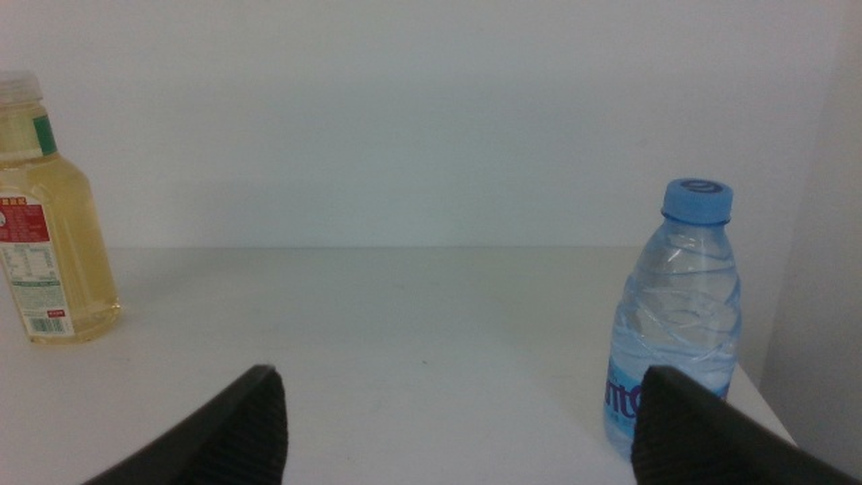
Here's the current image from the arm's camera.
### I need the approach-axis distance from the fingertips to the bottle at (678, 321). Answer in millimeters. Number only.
181

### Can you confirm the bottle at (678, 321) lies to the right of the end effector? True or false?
true

